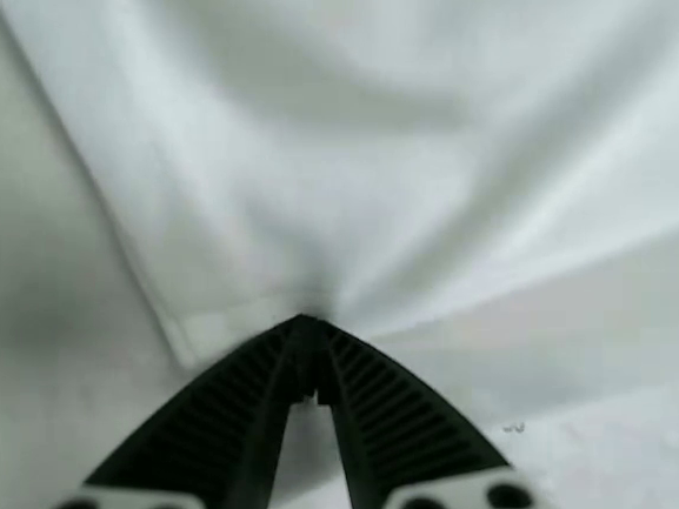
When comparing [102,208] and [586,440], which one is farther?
[586,440]

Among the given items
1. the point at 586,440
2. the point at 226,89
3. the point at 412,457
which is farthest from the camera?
the point at 586,440

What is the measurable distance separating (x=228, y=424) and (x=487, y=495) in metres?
0.045

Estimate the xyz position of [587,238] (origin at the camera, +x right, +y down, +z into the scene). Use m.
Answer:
(0.060, -0.004, 0.129)

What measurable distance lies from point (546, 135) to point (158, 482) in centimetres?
10.5

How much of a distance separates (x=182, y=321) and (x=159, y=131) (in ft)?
0.135

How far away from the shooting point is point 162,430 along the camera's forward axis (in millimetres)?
91

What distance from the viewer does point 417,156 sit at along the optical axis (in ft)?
0.397

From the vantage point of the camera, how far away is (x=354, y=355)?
0.115m

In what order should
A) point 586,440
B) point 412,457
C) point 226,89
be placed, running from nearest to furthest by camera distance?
point 412,457, point 226,89, point 586,440

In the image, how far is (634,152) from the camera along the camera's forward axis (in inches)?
4.87

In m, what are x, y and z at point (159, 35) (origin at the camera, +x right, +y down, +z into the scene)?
(-0.034, -0.042, 0.101)

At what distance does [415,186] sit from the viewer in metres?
0.123

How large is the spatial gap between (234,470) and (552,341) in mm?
84

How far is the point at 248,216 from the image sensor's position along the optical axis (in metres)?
0.119

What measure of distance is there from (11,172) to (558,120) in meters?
0.115

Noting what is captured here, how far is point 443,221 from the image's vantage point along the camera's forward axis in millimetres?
126

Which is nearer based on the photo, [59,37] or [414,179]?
[59,37]

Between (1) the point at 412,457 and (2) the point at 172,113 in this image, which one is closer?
(1) the point at 412,457

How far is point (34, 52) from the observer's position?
9.7 cm

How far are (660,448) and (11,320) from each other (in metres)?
0.158

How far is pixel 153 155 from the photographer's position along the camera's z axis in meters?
0.109

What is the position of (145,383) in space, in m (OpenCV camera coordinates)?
(-0.044, 0.029, 0.121)
